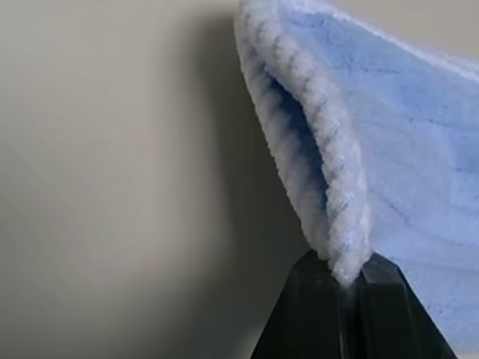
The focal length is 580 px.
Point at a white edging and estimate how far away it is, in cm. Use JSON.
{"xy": [346, 201], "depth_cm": 11.1}
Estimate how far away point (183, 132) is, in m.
0.137
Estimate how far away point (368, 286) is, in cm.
10.1
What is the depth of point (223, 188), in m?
0.139
